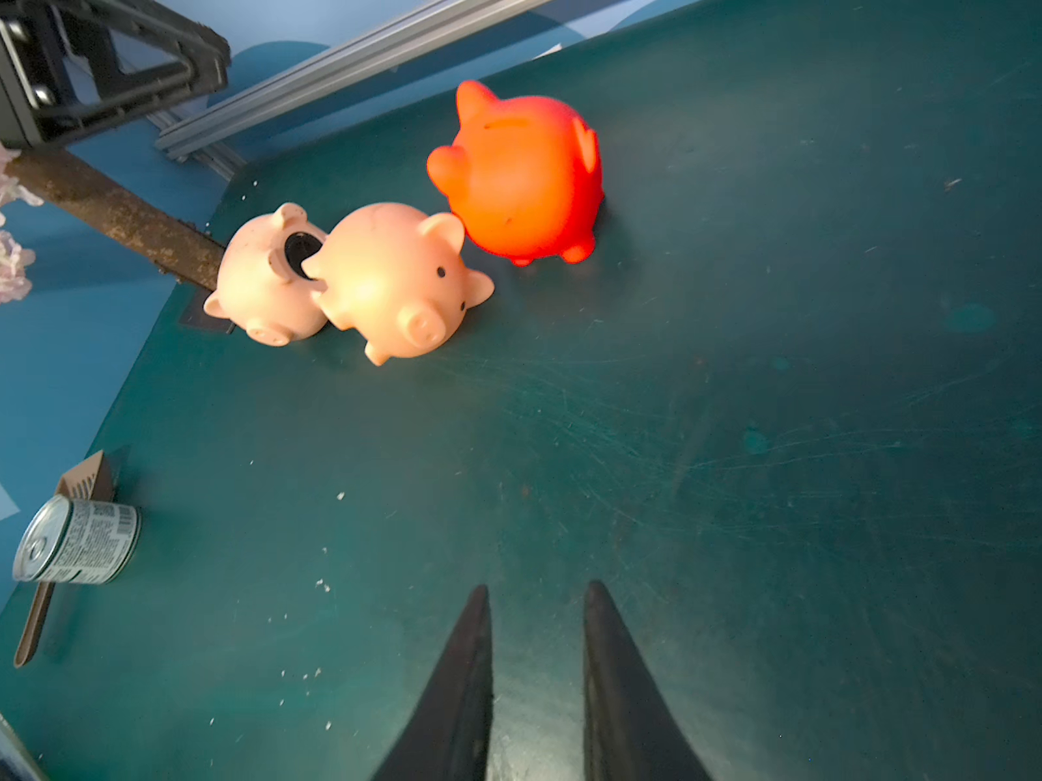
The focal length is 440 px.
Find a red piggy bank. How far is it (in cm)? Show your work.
Pixel: (516, 174)
Endpoints: (428, 158), (603, 197)
Span in pixels = √((603 − 428)² + (197 − 158)²) = 179 px
Actual span ≈ 12.7 cm
Distance = focal length × actual span / span in pixels = 440 × 12.7 / 179 = 31.2 cm
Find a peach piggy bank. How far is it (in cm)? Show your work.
Pixel: (403, 288)
Endpoints: (345, 329), (456, 217)
Span in pixels = √((456 − 345)² + (329 − 217)²) = 158 px
Actual span ≈ 11.2 cm
Distance = focal length × actual span / span in pixels = 440 × 11.2 / 158 = 31.2 cm
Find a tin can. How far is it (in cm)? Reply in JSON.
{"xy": [77, 546], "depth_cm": 42.4}
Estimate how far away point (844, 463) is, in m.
0.223
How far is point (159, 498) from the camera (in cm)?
47.5
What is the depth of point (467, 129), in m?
0.311
